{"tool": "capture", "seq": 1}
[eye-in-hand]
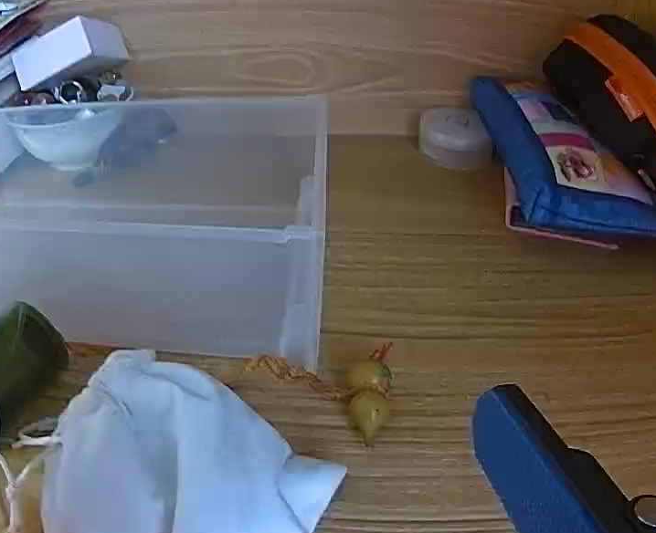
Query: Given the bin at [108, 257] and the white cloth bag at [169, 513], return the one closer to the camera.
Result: the white cloth bag
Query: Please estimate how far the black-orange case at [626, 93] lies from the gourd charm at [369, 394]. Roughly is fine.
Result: 244 millimetres
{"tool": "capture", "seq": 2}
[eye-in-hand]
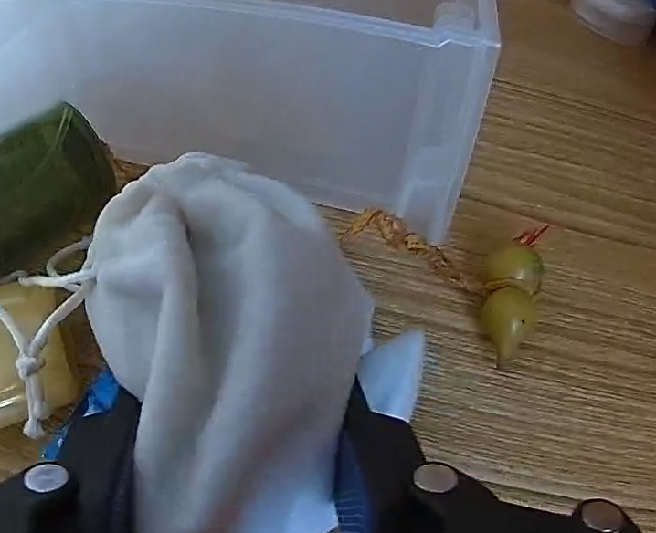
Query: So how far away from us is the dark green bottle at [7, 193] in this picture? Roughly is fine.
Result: 146 millimetres
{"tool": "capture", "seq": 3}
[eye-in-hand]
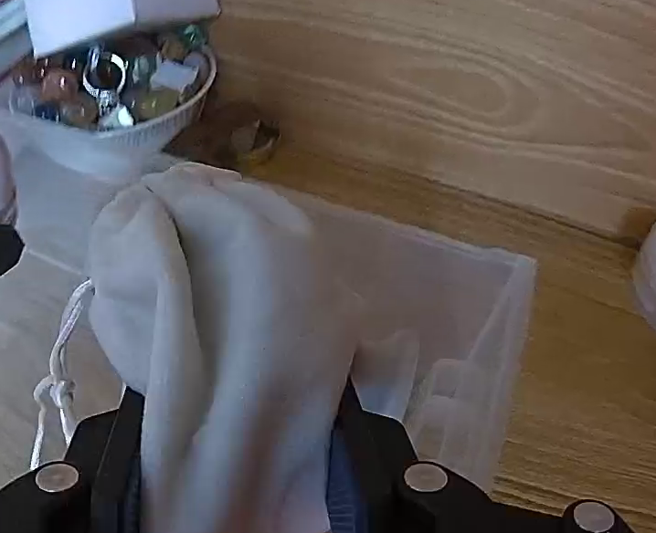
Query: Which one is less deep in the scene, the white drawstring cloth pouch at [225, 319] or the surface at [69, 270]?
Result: the white drawstring cloth pouch at [225, 319]
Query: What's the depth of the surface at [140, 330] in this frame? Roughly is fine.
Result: 103 millimetres
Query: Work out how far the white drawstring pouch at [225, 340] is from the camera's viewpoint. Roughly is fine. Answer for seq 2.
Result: 97 millimetres
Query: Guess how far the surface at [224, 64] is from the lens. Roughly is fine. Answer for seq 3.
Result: 297 millimetres
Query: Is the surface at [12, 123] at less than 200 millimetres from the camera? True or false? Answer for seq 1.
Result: false
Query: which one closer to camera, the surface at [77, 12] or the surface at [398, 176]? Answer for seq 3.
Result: the surface at [77, 12]
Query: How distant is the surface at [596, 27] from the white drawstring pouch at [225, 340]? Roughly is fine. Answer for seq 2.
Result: 338 millimetres
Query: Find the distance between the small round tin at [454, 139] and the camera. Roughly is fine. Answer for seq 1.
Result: 426 millimetres
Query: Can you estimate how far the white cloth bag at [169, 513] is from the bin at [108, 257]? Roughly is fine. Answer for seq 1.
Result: 115 millimetres
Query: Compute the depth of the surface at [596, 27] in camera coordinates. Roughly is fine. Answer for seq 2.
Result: 315 millimetres
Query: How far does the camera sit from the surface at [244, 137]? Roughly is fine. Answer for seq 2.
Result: 177 millimetres
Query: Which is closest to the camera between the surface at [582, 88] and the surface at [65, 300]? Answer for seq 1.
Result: the surface at [65, 300]
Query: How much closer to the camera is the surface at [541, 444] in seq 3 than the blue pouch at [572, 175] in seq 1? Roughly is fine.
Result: 100 millimetres
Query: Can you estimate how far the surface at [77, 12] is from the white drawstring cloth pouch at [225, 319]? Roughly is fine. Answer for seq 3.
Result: 192 millimetres
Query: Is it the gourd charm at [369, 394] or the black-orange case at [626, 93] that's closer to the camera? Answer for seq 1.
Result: the gourd charm
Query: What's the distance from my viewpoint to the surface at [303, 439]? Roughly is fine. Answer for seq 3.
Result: 100 millimetres
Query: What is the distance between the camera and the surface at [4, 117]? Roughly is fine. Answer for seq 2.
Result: 197 millimetres
